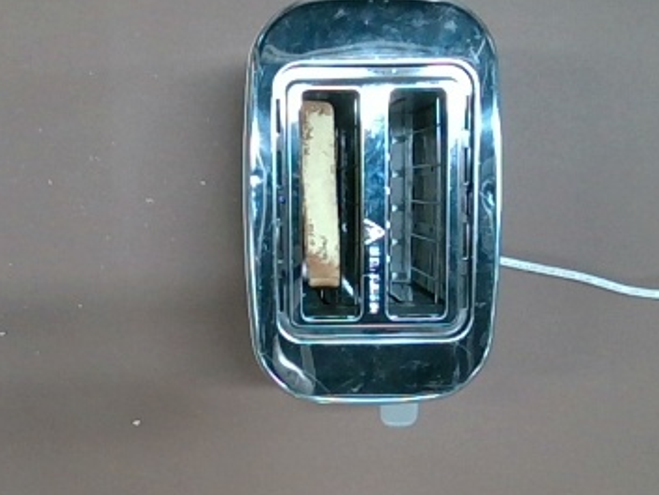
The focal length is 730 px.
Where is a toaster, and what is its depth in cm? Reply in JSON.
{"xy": [370, 96], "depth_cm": 43.0}
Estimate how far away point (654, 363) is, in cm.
62.3
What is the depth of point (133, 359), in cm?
63.2
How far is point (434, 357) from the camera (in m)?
0.442
